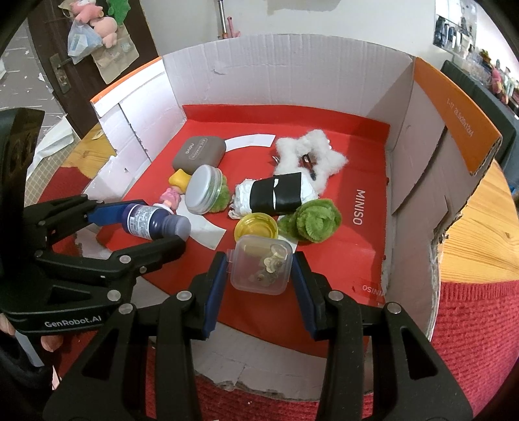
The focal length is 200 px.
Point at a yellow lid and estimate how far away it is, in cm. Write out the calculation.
Pixel: (256, 227)
Edges: (235, 227), (277, 225)
Apparent size = √((277 − 235)² + (227 − 225)²) = 42 px
Physical size ≈ 2.9 cm
Distance = focal length × physical size ÷ apparent size = 200 × 2.9 ÷ 42 = 13.8 cm
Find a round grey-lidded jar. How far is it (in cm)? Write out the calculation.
Pixel: (203, 189)
Edges: (193, 214), (213, 166)
Apparent size = √((213 − 193)² + (214 − 166)²) = 52 px
Physical size ≈ 4.0 cm
Distance = focal length × physical size ÷ apparent size = 200 × 4.0 ÷ 52 = 15.4 cm
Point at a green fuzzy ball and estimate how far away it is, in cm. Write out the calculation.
Pixel: (311, 220)
Edges: (300, 206), (321, 242)
Apparent size = √((321 − 300)² + (242 − 206)²) = 42 px
Physical size ≈ 2.5 cm
Distance = focal length × physical size ÷ apparent size = 200 × 2.5 ÷ 42 = 11.9 cm
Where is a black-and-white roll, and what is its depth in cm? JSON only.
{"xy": [279, 196], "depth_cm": 13.9}
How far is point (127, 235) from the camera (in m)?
0.161
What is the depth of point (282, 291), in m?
0.108
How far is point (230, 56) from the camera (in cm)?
16.5
